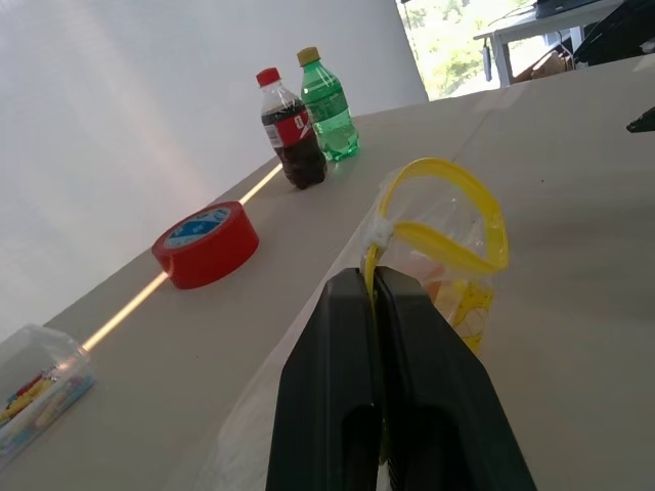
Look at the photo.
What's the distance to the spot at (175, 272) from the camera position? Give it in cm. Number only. 43.9
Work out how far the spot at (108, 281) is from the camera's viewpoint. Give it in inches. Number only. 21.6
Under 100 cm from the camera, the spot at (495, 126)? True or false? true
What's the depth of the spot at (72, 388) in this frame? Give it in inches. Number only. 13.3
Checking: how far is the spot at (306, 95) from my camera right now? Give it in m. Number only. 0.559
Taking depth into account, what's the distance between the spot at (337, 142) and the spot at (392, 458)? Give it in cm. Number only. 56.1
